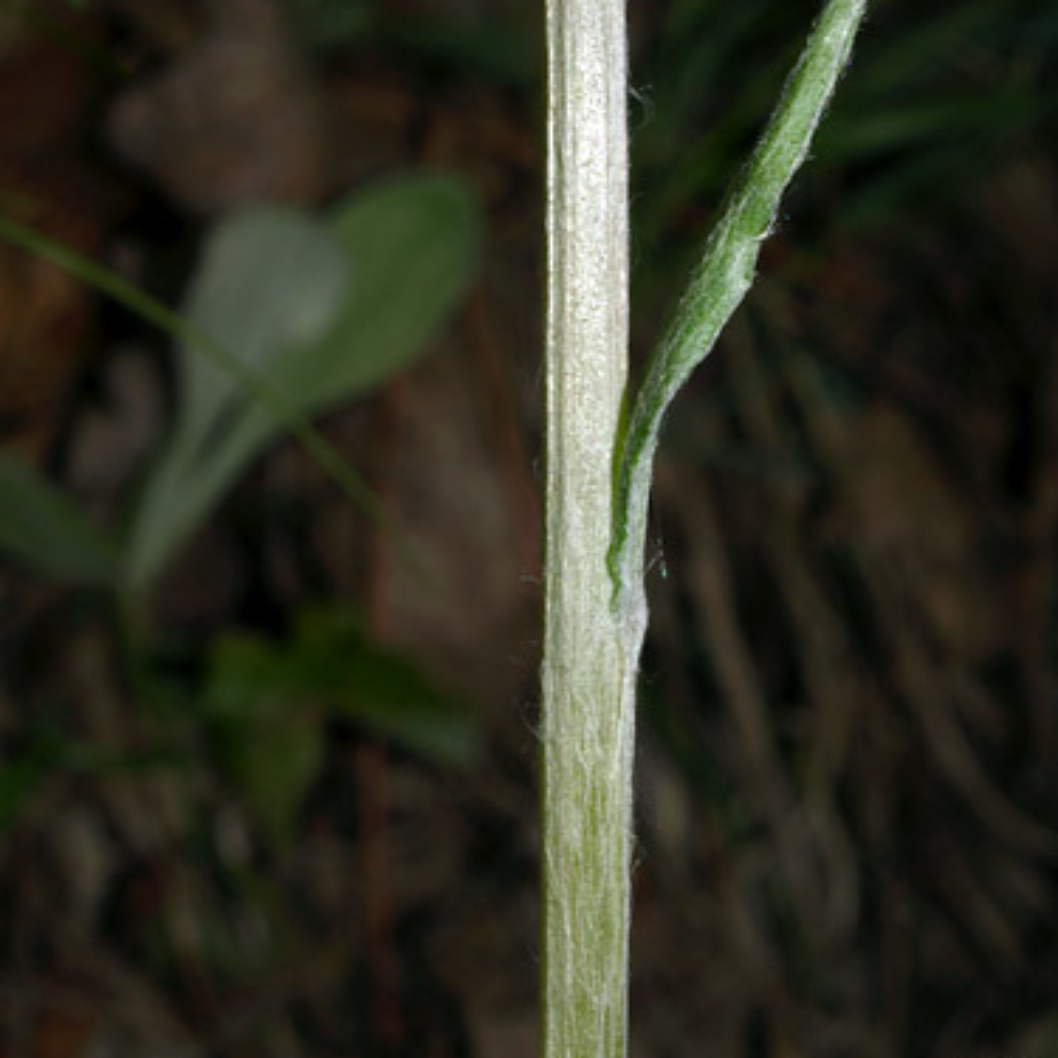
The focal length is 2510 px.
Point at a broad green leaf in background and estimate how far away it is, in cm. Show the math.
Location: (300, 334)
Endpoints: (125, 576), (444, 179)
Size in the image = sqrt((444 - 125)^2 + (576 - 179)^2) = 509 px
True size ≈ 3.5 cm
Depth = focal length * true size / size in the image = 2510 * 3.5 / 509 = 17.3 cm
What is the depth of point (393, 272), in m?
0.175
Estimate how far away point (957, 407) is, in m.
0.217
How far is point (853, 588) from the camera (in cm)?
20.3
